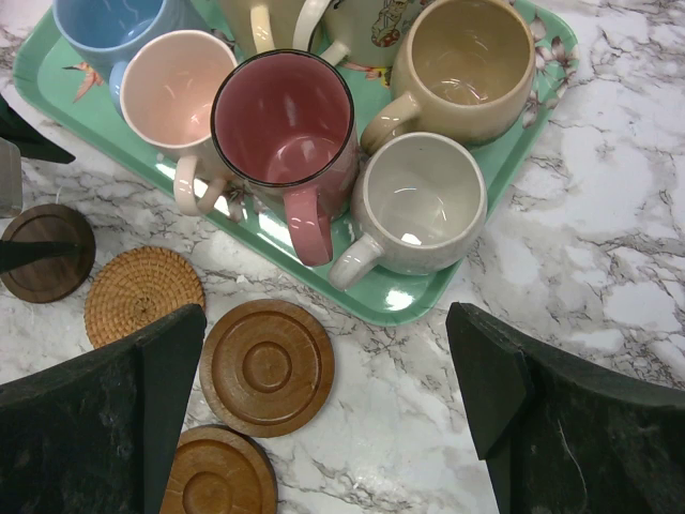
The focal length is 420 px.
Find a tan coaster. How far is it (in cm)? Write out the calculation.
Pixel: (146, 283)
Edges: (85, 310), (192, 269)
Size in pixels = √((192 - 85)² + (310 - 269)²) = 115 px
Actual size ≈ 10.1 cm
Depth = focal length · actual size / size in pixels = 420 · 10.1 / 115 = 36.9 cm
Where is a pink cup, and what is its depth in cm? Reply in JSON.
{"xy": [284, 133], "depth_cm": 33.6}
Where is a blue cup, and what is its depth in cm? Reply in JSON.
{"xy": [108, 31], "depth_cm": 34.4}
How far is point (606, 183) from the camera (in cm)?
35.1
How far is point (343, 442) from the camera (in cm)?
33.5
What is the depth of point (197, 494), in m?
0.33
